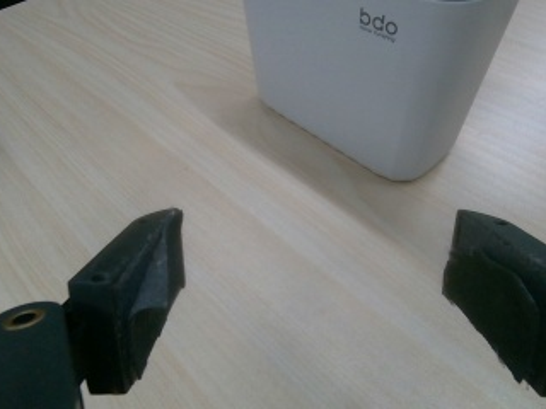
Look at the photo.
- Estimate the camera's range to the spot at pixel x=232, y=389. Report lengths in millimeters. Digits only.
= 166
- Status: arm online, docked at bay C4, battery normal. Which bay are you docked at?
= Bay C4
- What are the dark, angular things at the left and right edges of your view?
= My gripper's fingers
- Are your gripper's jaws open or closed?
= The gripper's jaws are open, with a wide gap between them.
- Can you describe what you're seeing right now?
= A white, rounded-corner container with dark lettering stands on a pale wood-grain surface, with two dark gripper fingers in the foreground.
